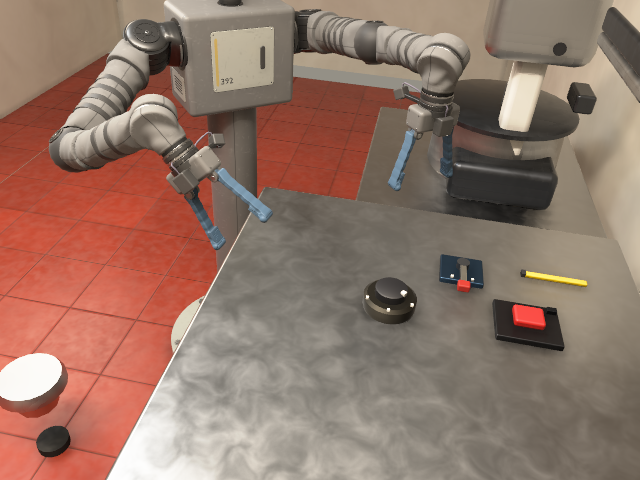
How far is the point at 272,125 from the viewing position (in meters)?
3.932

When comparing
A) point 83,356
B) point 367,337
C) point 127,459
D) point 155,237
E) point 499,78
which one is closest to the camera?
point 127,459

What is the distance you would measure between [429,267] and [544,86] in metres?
2.355

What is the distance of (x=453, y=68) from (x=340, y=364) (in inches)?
22.65

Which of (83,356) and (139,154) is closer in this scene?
(83,356)

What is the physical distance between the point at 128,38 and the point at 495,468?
4.047 feet

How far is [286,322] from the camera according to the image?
1.108 meters

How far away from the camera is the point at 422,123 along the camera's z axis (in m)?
1.077

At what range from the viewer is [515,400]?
3.233 feet

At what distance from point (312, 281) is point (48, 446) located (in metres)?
1.201

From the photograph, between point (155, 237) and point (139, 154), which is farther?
point (139, 154)

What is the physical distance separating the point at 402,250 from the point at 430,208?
1.762 ft

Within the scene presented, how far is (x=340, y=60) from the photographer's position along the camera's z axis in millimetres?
4861

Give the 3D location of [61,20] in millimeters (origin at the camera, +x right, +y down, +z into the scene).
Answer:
(-1957, -1662, 4232)

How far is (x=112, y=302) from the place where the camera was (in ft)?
7.904

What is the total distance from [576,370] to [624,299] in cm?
28.0

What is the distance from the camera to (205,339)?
1059 millimetres

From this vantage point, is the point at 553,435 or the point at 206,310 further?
the point at 206,310

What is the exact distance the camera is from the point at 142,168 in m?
3.345

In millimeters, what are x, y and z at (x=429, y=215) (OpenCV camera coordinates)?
(285, -64, 1453)

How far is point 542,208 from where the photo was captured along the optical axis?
1.822m

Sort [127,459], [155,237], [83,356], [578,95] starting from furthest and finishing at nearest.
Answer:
[155,237] → [83,356] → [578,95] → [127,459]

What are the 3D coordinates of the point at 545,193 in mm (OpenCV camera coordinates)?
(720, -149, 1786)
